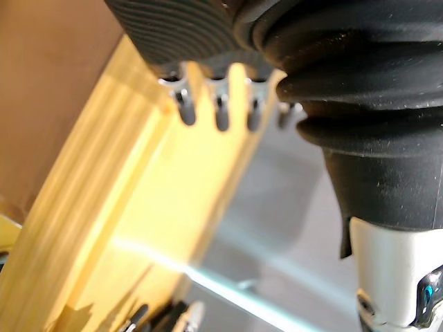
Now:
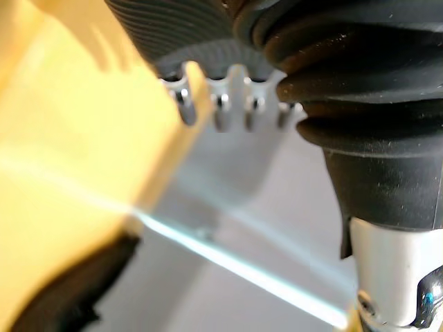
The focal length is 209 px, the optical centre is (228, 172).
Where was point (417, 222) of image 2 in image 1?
on the gripper
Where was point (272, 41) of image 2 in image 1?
on the gripper
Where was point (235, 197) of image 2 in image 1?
[276, 245]
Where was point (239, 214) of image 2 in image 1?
[281, 263]
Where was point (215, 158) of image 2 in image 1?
[252, 207]
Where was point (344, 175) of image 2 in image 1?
on the gripper
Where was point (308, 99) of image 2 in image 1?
on the gripper
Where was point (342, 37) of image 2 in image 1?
on the gripper
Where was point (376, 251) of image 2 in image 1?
on the gripper
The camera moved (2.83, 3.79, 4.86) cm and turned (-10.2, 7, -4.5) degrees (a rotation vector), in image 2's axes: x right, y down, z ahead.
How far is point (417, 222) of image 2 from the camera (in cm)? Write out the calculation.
Same point in image 1: it moves with the camera, so can't triangulate
Depth ≈ 6.5 cm
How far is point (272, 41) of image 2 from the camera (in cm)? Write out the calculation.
Same point in image 1: it moves with the camera, so can't triangulate
Depth ≈ 6.1 cm
